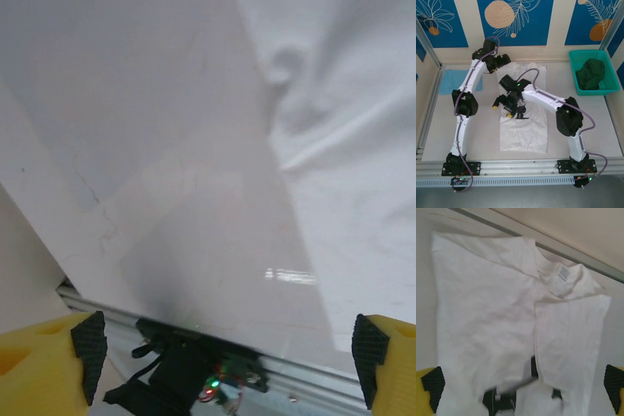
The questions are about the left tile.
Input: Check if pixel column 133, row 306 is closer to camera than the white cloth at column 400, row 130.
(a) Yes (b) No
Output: (b)
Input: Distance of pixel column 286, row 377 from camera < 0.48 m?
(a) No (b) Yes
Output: (b)
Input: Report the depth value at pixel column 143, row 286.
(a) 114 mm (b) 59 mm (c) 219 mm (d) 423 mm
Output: (d)
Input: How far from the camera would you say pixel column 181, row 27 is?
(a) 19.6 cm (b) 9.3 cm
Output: (a)
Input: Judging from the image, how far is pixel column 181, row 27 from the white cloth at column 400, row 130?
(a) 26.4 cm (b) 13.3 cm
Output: (b)
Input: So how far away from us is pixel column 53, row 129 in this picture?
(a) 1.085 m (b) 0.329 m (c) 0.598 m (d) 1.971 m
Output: (b)
